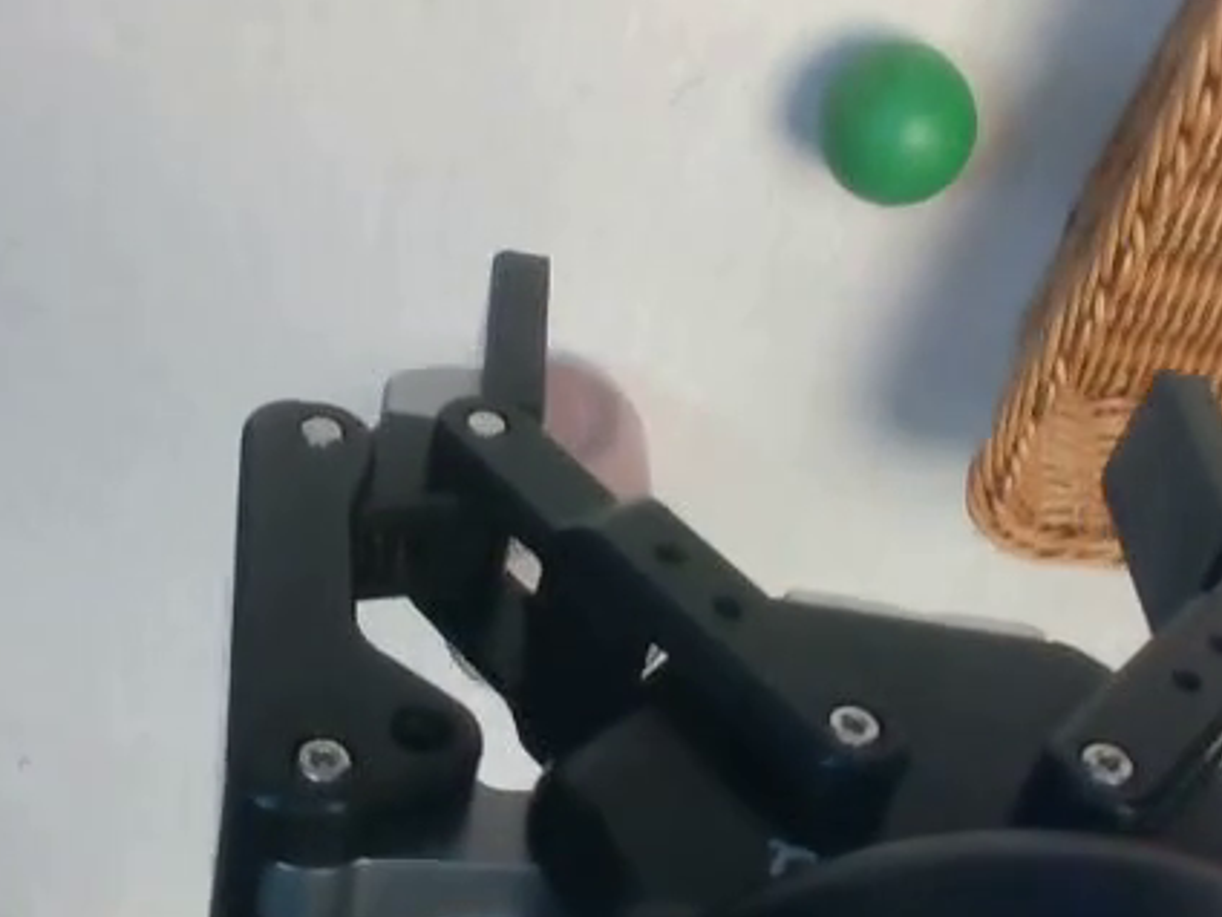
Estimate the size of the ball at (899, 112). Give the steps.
True size ≈ 4.3 cm
Opposite edges: (899, 41), (899, 203)
Apparent size = 203 - 41 = 162 px
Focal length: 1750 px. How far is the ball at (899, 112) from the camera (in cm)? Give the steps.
Distance = focal length · true size / apparent size = 1750 · 4.3 / 162 = 46.5 cm
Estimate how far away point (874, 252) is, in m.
0.550
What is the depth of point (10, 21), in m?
0.486
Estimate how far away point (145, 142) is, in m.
0.514
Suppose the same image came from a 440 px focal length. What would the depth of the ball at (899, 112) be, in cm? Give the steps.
Distance = focal length · true size / apparent size = 440 · 4.3 / 162 = 11.7 cm
